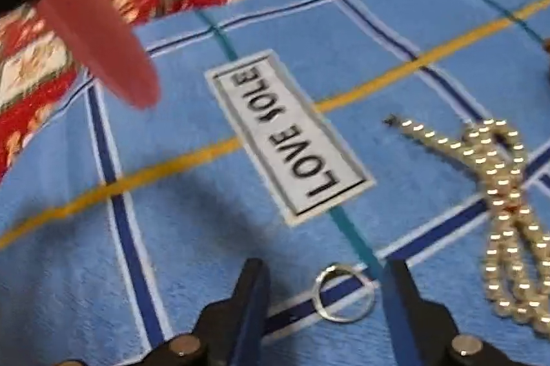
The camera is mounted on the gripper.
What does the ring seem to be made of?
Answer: Shiny metal
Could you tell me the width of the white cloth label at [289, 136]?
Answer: about 3.6 centimetres
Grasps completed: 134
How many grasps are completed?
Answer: 134 grasps have been completed.
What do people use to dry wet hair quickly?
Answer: A hair dryer
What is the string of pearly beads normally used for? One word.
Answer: Jewelry
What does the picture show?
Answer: A gripper is over a blue striped cloth with a metal ring, a printed label and a string of pearly beads on it.
